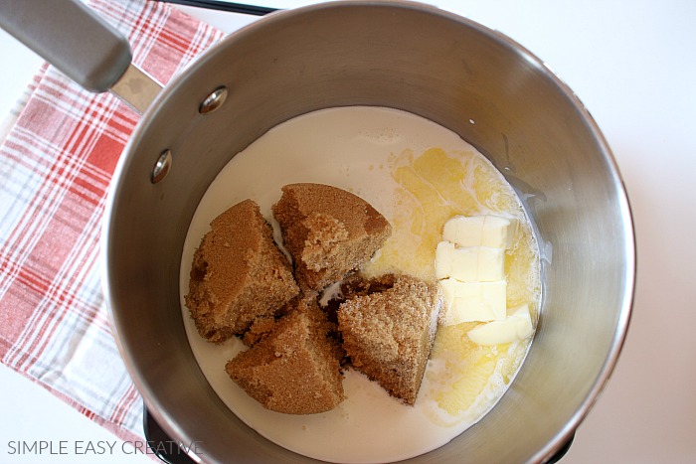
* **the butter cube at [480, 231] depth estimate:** 422 mm
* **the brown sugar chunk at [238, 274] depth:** 398 mm
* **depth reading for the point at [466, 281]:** 422 mm
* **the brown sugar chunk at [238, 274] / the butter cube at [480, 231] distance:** 120 mm
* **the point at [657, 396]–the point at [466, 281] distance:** 111 mm
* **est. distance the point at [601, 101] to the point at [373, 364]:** 177 mm
